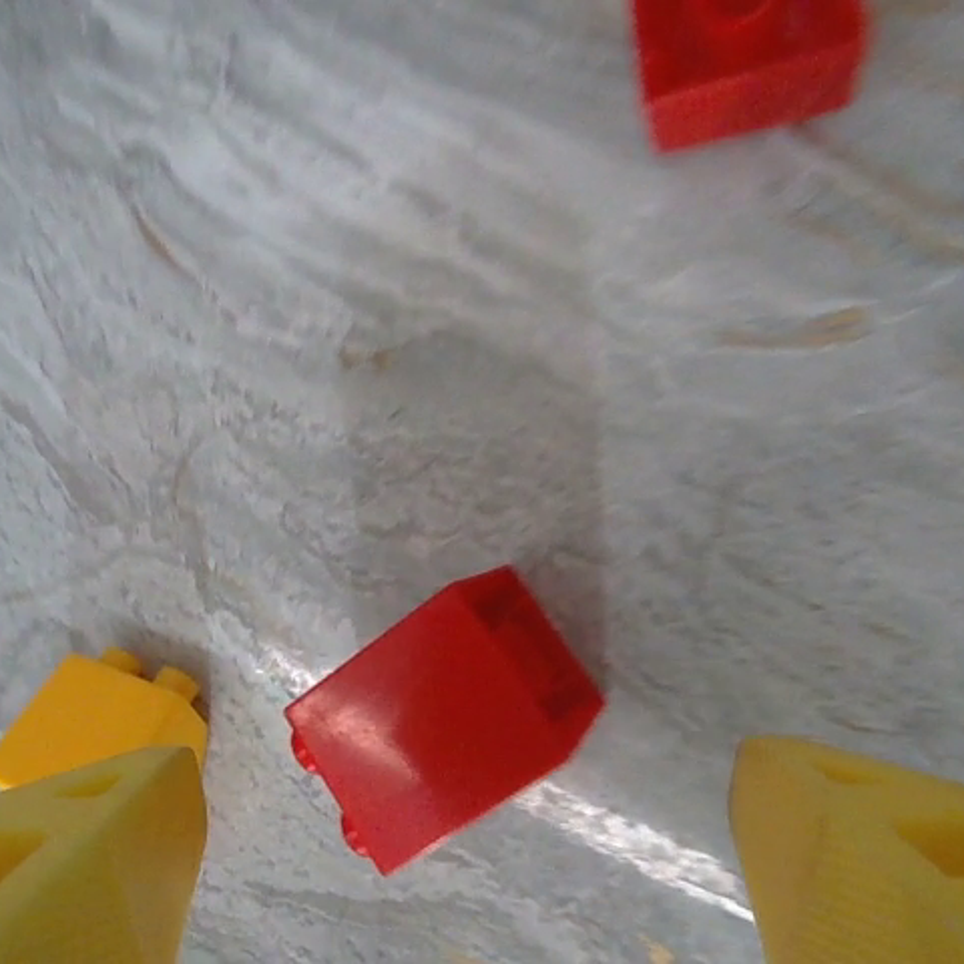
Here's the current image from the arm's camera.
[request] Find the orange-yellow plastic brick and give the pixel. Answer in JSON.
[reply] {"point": [95, 719]}
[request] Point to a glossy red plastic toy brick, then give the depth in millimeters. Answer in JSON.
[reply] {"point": [446, 711], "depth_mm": 120}
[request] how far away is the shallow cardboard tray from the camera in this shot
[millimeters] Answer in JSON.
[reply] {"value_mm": null}
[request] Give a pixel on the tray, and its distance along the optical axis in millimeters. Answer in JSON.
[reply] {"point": null, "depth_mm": null}
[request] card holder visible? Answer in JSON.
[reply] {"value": false}
